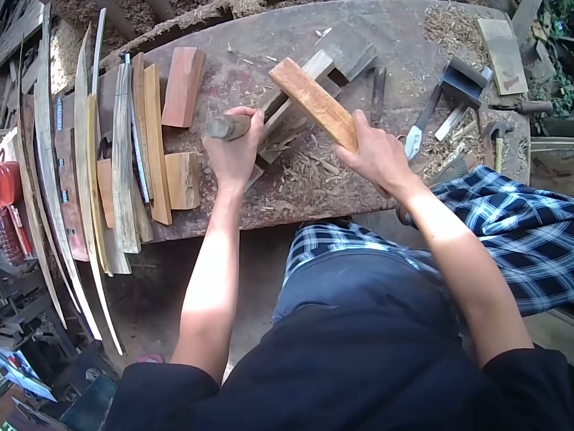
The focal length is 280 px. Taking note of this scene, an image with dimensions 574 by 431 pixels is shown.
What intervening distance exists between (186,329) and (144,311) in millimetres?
1512

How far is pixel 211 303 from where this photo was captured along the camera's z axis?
13.19 inches

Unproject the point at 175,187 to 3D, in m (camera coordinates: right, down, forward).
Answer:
(-0.247, -0.064, 0.584)

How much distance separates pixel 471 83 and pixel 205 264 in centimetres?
65.1

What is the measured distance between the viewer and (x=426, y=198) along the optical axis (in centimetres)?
33.4

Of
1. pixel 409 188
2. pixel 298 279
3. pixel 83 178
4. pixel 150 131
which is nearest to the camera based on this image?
pixel 409 188

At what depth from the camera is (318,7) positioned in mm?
478

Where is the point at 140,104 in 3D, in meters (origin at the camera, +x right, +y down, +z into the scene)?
(-0.333, -0.259, 0.542)

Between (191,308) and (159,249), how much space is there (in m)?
1.21

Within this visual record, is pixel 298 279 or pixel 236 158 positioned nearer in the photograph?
pixel 236 158

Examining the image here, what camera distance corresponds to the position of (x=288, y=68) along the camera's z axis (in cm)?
41.9

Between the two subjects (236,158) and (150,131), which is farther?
(150,131)

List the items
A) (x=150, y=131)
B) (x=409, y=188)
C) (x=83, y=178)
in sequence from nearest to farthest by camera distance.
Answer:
(x=409, y=188) < (x=150, y=131) < (x=83, y=178)

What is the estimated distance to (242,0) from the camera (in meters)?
0.52

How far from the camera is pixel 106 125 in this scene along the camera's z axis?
0.58m

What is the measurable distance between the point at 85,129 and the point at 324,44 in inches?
24.28

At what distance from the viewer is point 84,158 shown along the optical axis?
23.09 inches

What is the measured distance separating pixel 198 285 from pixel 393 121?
497 mm

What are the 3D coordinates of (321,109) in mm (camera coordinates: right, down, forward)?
(58, -170, 421)

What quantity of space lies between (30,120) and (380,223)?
1.44m

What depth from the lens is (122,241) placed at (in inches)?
23.80

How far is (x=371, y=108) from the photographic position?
525 millimetres

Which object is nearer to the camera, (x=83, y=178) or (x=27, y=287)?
(x=83, y=178)
